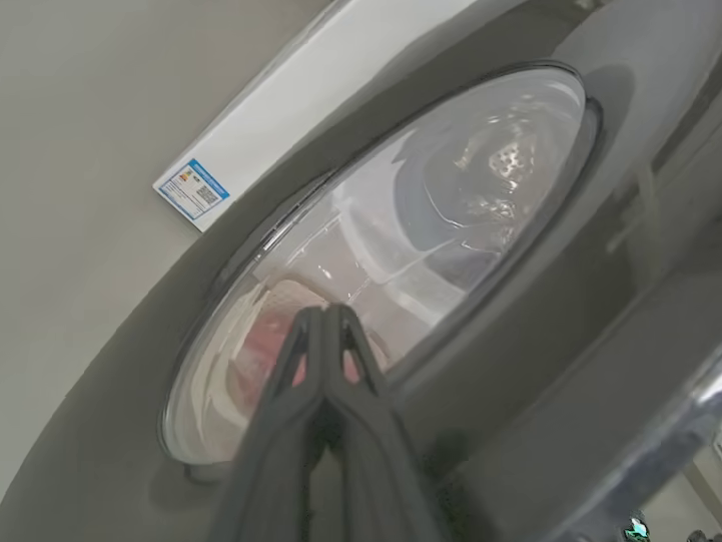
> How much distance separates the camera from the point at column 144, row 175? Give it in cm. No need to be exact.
64 cm.
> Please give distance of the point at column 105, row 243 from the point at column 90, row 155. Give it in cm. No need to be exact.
11 cm.
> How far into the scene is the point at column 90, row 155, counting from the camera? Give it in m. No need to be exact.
0.59 m.
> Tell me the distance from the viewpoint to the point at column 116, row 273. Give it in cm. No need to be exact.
59 cm.
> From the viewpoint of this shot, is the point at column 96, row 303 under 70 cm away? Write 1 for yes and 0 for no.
1
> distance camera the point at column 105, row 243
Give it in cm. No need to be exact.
58 cm.
